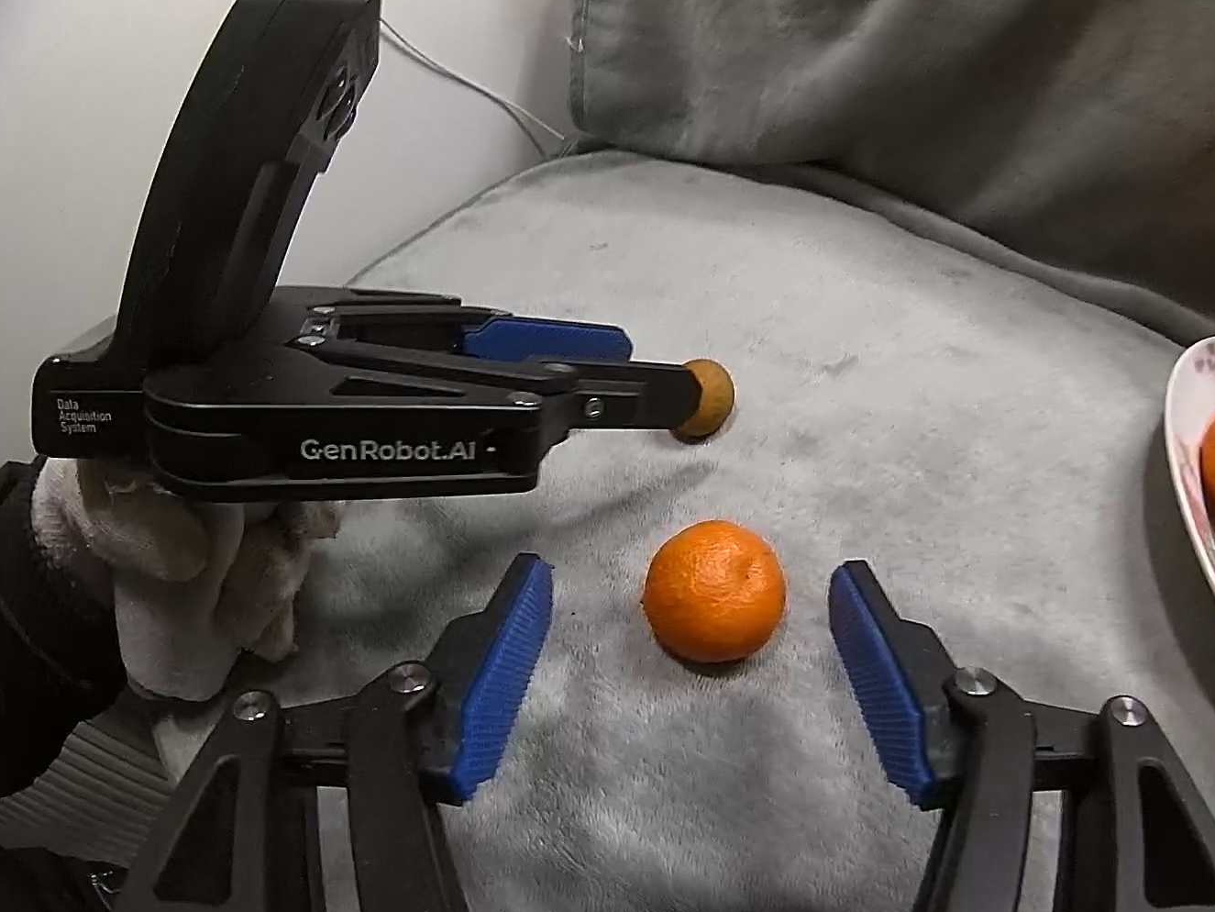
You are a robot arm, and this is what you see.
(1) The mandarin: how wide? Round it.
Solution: 4 centimeters
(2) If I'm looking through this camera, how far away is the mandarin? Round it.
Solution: 13 centimeters
